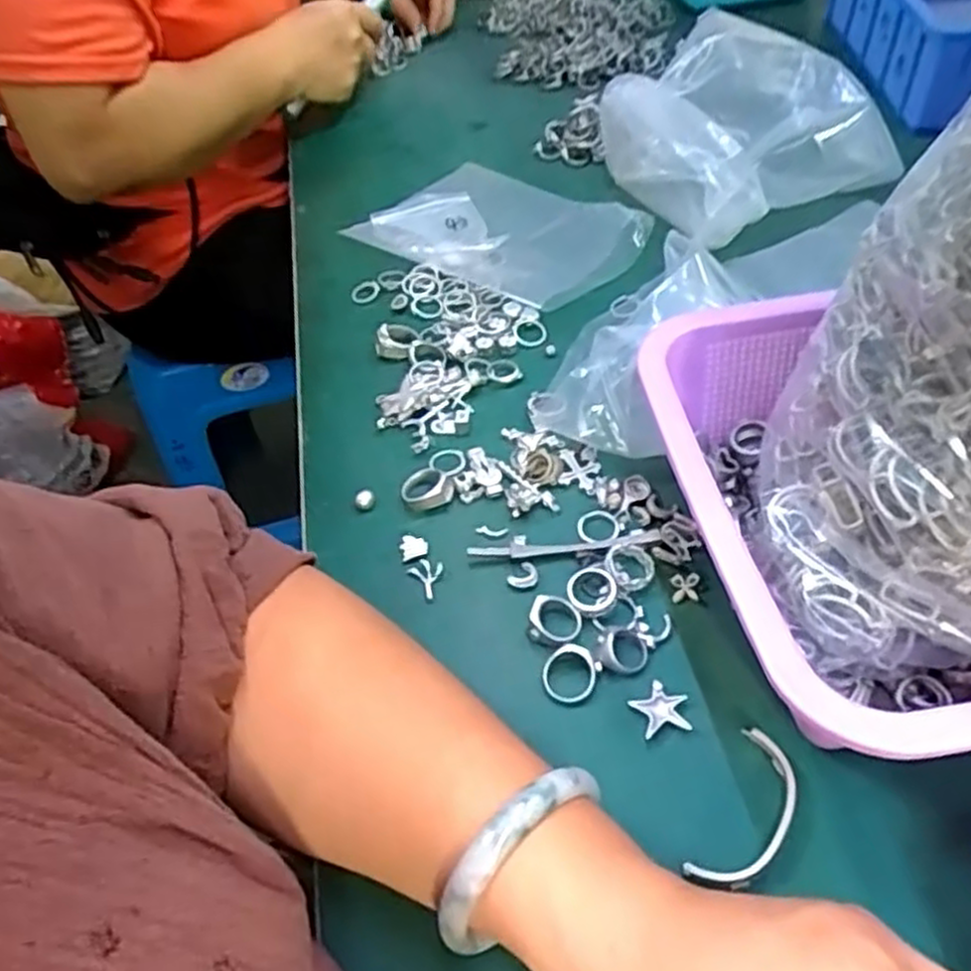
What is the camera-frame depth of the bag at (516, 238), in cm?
57.7
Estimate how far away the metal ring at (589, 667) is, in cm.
33.6
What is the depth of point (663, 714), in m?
0.32
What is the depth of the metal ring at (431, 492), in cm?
41.6
